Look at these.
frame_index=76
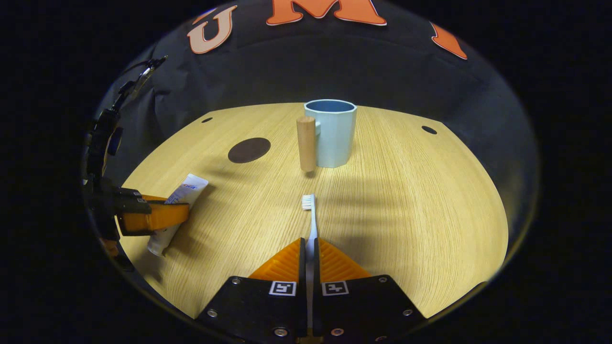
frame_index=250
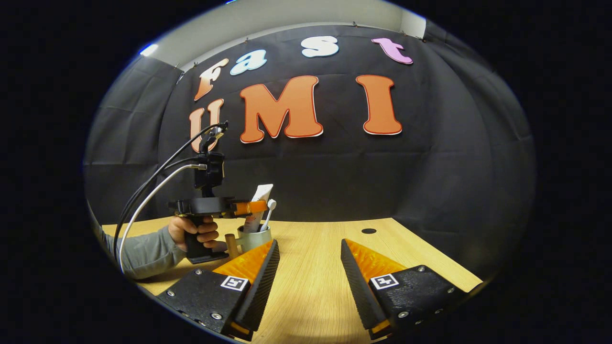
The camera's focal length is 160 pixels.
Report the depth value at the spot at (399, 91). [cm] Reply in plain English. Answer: In camera coordinates, the spot at (399, 91) has a depth of 43.5 cm.
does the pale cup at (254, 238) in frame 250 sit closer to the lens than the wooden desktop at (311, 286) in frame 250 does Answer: no
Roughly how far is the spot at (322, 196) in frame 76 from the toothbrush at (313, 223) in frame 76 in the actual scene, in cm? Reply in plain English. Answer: A string stretched from the spot at (322, 196) in frame 76 to the toothbrush at (313, 223) in frame 76 would measure 4.6 cm.
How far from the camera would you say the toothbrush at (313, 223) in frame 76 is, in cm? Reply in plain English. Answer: The toothbrush at (313, 223) in frame 76 has a depth from the camera of 15.5 cm.
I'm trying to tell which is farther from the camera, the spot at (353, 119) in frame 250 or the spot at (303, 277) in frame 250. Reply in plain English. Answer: Between the spot at (353, 119) in frame 250 and the spot at (303, 277) in frame 250, the one lying at greater depth is the spot at (353, 119) in frame 250.
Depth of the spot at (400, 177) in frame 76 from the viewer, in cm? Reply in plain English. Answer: Relative to the camera, the spot at (400, 177) in frame 76 sits at a depth of 20.3 cm.
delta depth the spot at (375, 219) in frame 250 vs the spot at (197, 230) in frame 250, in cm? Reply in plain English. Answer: The distance from the camera to the spot at (375, 219) in frame 250 minus the distance to the spot at (197, 230) in frame 250 comes out to 37.5 cm.
